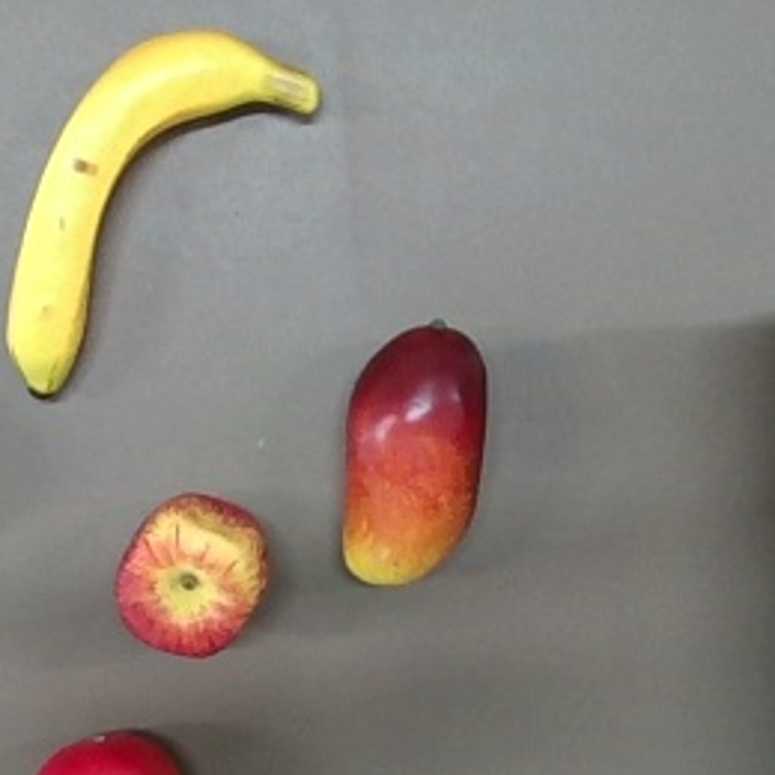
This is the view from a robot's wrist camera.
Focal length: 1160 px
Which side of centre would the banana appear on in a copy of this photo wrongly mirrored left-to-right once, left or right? Right.
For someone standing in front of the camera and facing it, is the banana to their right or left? Right.
